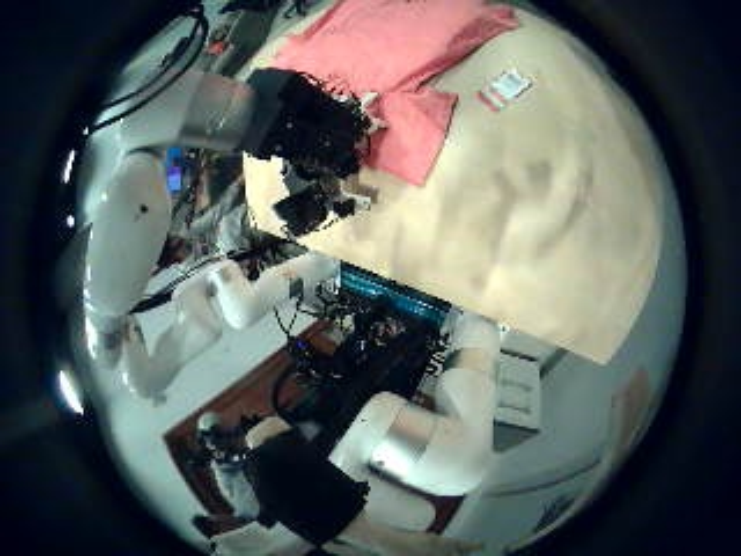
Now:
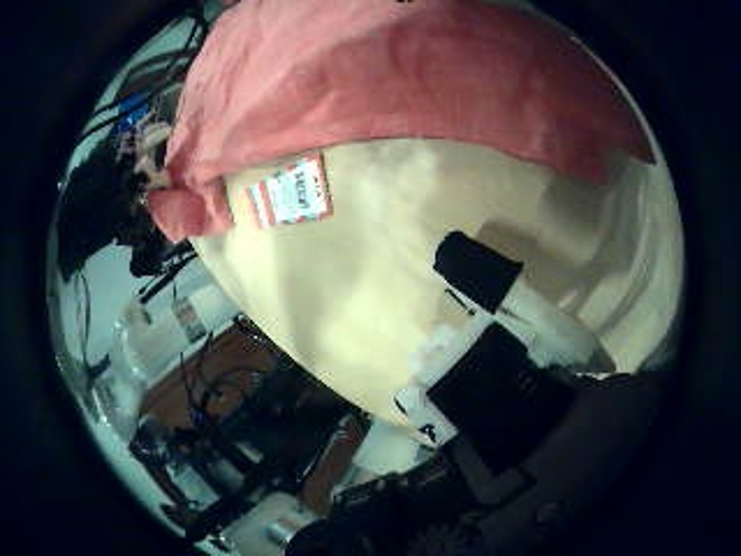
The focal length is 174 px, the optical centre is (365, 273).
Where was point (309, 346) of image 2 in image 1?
[405, 244]
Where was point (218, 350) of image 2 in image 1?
[279, 362]
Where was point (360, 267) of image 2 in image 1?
[432, 168]
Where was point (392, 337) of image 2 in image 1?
[454, 198]
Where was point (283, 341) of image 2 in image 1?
[381, 259]
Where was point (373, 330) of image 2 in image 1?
[445, 199]
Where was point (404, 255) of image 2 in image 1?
[447, 156]
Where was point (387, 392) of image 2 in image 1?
[463, 252]
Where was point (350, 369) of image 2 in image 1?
[436, 245]
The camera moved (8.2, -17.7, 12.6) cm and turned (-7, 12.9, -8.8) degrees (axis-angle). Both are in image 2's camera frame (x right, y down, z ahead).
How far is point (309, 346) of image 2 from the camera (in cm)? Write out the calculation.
In image 1: (405, 244)
Lens distortion: small
Without the rotation = (405, 244) rotated by (7, -12.9, 8.8) degrees = (371, 226)
Disparity in y = 226 - 346 = -120 px
Pixels from centre = 226 - 273 = -47 px
Depth = (focal length * move down - pixels from centre * move ahead) / disparity = (174 * (-17.7) - (-47) * 12.6) / (-120) = (-3079.8 - (-592.2)) / (-120) = -2487.6 / (-120) = 20.7 cm
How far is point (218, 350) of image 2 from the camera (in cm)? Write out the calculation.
In image 1: (279, 362)
Lens distortion: too large to triangulate
Depth by eye: about 122.6 cm
